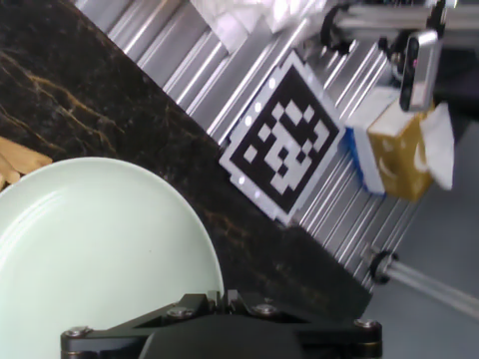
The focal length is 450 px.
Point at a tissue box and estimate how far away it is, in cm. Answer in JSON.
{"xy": [383, 135], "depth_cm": 63.6}
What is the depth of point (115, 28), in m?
0.430
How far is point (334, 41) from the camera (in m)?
0.571
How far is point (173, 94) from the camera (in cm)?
48.9
